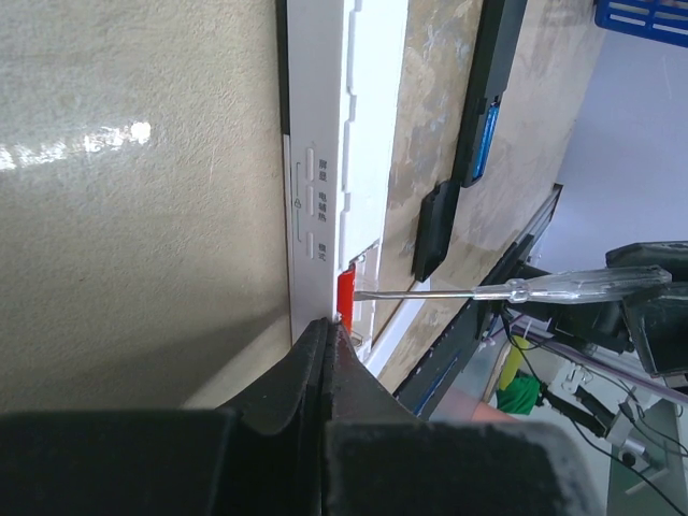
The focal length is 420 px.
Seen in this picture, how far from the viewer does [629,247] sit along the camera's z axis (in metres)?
0.169

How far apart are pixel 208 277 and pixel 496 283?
1.451ft

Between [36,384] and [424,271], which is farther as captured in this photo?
[424,271]

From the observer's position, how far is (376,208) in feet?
0.452

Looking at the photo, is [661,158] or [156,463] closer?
[156,463]

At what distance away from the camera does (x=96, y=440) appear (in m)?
0.031

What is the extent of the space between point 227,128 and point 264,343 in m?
0.080

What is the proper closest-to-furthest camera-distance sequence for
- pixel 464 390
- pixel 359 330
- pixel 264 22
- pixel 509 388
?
pixel 264 22 → pixel 359 330 → pixel 464 390 → pixel 509 388

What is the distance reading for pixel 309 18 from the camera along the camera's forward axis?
97mm

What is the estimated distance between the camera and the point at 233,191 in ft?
0.374

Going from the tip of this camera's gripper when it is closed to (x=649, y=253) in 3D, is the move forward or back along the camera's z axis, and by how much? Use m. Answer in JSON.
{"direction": "forward", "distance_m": 0.020}

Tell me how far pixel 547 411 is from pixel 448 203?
1.475 meters

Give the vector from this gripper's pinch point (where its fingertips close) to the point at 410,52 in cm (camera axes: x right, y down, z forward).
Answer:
(3.2, -10.7, 1.6)

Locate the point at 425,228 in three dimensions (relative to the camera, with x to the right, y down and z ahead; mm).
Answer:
(42, -19, 238)

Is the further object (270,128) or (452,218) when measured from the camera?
(452,218)

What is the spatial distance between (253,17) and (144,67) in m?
0.031

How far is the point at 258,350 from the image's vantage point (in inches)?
5.96

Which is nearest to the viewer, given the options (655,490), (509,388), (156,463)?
(156,463)

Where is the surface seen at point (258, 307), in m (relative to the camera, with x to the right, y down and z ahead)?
(-0.031, 0.016, 0.142)

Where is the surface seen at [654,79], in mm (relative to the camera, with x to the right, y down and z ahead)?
(438, -264, 598)

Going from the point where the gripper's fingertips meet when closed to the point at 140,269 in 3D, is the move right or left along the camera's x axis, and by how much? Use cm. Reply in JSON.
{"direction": "left", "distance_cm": 4.1}

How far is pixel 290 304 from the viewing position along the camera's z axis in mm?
155

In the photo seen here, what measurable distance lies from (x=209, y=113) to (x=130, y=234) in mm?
34

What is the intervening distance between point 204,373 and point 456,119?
183 mm

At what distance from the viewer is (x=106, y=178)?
0.084m

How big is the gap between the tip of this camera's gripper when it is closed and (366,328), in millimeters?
26

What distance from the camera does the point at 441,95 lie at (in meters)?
0.202
